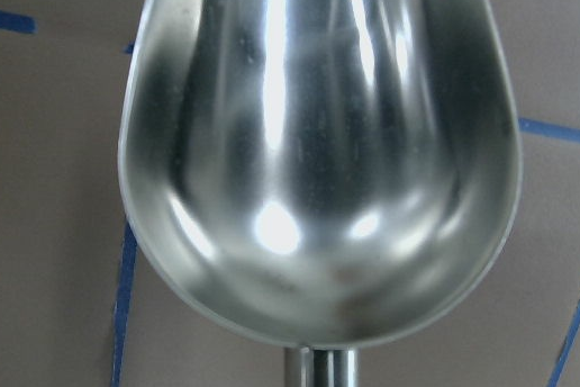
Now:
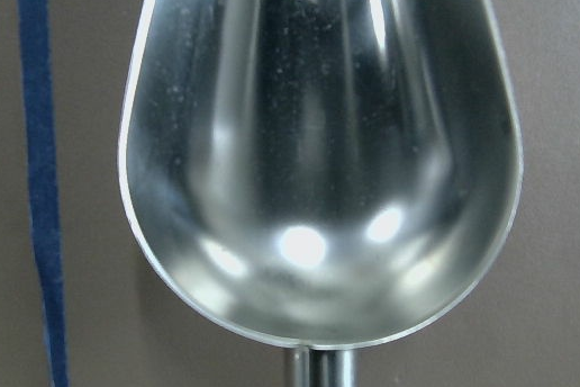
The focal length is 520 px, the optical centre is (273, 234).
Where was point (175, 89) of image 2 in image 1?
moved
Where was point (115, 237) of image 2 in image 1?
[153, 318]
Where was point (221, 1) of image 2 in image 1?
moved
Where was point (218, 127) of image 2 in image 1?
moved
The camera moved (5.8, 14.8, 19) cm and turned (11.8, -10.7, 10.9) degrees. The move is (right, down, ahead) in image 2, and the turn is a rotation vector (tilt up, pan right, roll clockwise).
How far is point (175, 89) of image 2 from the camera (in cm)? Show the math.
Same point in image 1: it moved, so can't triangulate
Depth by eye ≈ 15.1 cm
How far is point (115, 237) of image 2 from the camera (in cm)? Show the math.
Same point in image 1: (153, 318)
Lens distortion: small
With the camera's turn undone = (153, 318) rotated by (-11.8, 10.7, -10.9) degrees = (277, 443)
Parallax in y = 443 − 237 = 206 px
Pixels from centre = 443 − 234 = 209 px
Depth = (focal length × move down − pixels from centre × move ahead) / parallax = (520 × 14.8 − 209 × 19) / 206 = (7696 − 3971) / 206 = 3725 / 206 = 18.1 cm
